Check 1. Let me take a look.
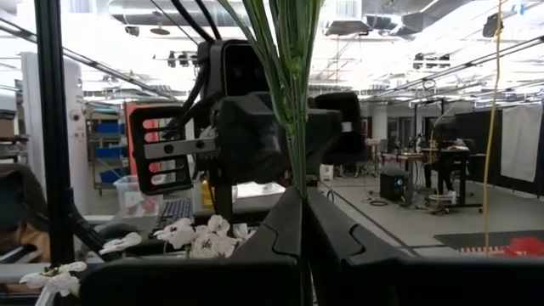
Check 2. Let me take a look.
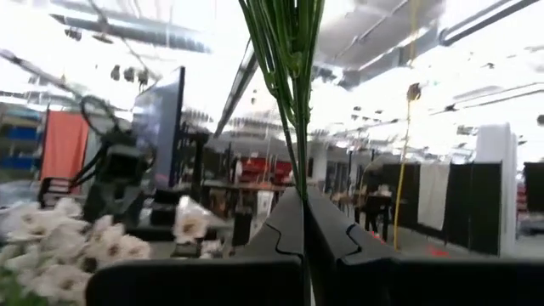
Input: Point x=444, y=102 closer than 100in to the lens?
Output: nope
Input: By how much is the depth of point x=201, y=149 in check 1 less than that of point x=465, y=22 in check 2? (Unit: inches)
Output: 99.0in
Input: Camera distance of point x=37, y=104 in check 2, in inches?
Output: ~157.4in
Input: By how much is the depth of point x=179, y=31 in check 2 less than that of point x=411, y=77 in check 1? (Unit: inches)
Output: 65.9in
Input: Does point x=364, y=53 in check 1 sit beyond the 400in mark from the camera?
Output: nope
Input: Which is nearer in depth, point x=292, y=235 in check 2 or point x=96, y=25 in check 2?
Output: point x=292, y=235 in check 2
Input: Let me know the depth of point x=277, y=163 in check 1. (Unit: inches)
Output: ~7.3in
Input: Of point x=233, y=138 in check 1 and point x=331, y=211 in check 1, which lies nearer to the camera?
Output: point x=331, y=211 in check 1
